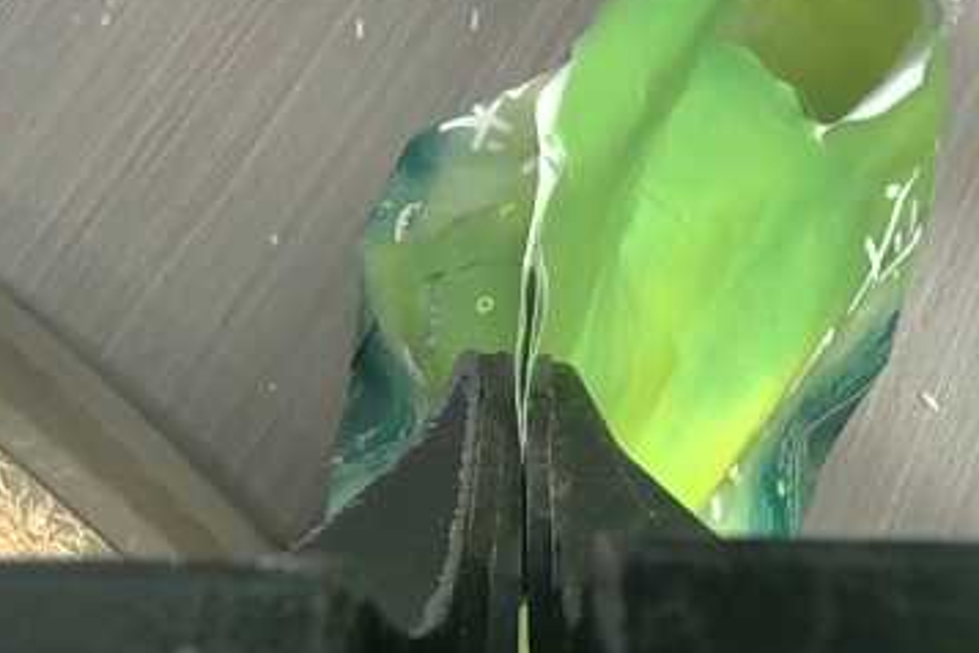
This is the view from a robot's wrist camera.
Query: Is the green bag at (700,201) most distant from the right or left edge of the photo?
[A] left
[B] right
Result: [A] left
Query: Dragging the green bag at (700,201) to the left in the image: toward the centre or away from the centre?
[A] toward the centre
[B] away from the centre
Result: [A] toward the centre
